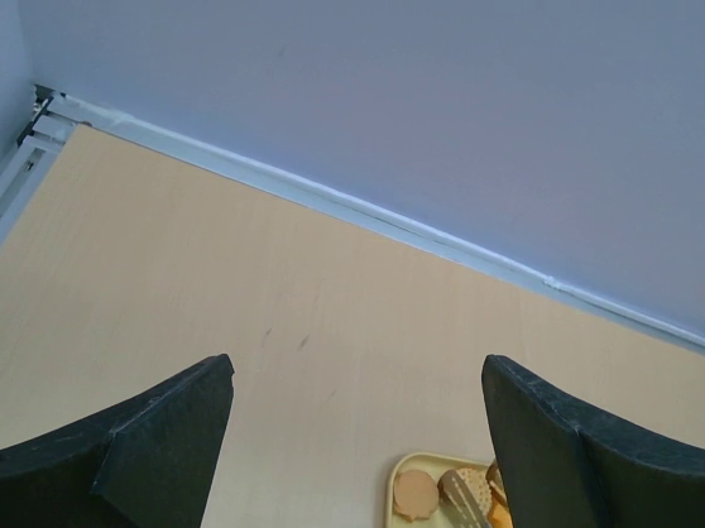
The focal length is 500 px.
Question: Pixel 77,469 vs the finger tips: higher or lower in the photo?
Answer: lower

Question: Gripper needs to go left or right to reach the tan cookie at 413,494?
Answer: right

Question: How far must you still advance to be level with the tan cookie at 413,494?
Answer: approximately 6.0 cm

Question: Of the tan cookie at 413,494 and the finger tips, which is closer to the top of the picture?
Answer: the finger tips

